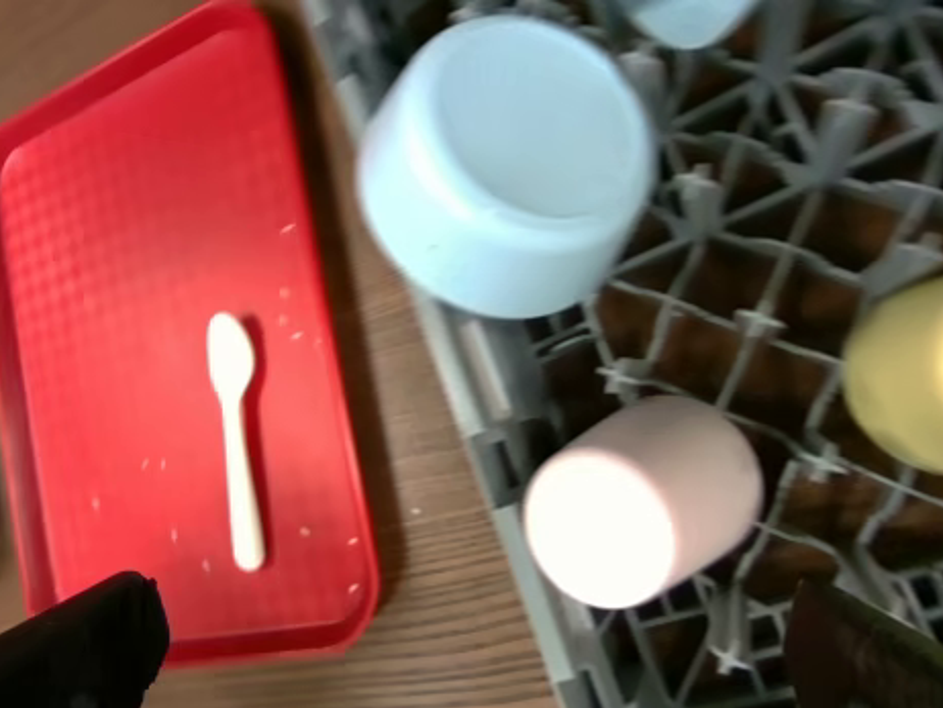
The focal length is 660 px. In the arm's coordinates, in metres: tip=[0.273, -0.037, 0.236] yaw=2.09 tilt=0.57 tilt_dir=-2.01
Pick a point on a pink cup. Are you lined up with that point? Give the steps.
Pink cup: at (646, 496)
Spot straight below the gripper: (611, 481)
Offset right in the picture ≈ 0.011 m
Offset up in the picture ≈ -0.004 m
Picture right, in the arm's axes = (cos(yaw), sin(yaw)) = (cos(2.09), sin(2.09)) = (-0.496, 0.868)
Picture up, in the arm's axes = (-sin(yaw), cos(yaw)) = (-0.868, -0.496)
Move = offset right × picture right + offset up × picture up = 0.011 × (-0.496, 0.868) + (-0.004) × (-0.868, -0.496) = (-0.002, 0.012) m
Goal = tip + move = (0.273, -0.037) + (-0.002, 0.012) = (0.271, -0.025) m
Length of the move = √((-0.002)² + 0.012²) = 0.012 m
Lined up (within 0.02 m)? 0.012 < 0.02, so yes
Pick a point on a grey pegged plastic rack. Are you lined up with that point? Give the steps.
Grey pegged plastic rack: at (895, 149)
Spot straight below the gripper: (611, 481)
Offset right in the picture ≈ 0.105 m
Offset up in the picture ≈ 0.131 m
Picture right, in the arm's axes = (cos(yaw), sin(yaw)) = (cos(2.09), sin(2.09)) = (-0.496, 0.868)
Picture up, in the arm's axes = (-sin(yaw), cos(yaw)) = (-0.868, -0.496)
Move = offset right × picture right + offset up × picture up = 0.105 × (-0.496, 0.868) + 0.131 × (-0.868, -0.496) = (-0.166, 0.026) m
Goal = tip + move = (0.273, -0.037) + (-0.166, 0.026) = (0.107, -0.011) m
Length of the move = √((-0.166)² + 0.026²) = 0.168 m
Lined up (within 0.02 m)? 0.168 ≥ 0.02, so no
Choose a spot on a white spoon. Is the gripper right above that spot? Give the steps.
White spoon: at (233, 360)
Spot straight below the gripper: (611, 481)
Offset right in the picture ≈ -0.246 m
Offset up in the picture ≈ 0.046 m
Picture right, in the arm's axes = (cos(yaw), sin(yaw)) = (cos(2.09), sin(2.09)) = (-0.496, 0.868)
Picture up, in the arm's axes = (-sin(yaw), cos(yaw)) = (-0.868, -0.496)
Move = offset right × picture right + offset up × picture up = -0.246 × (-0.496, 0.868) + 0.046 × (-0.868, -0.496) = (0.082, -0.236) m
Goal = tip + move = (0.273, -0.037) + (0.082, -0.236) = (0.355, -0.273) m
Length of the move = √(0.082² + (-0.236)²) = 0.250 m
Lined up (within 0.02 m)? 0.250 ≥ 0.02, so no
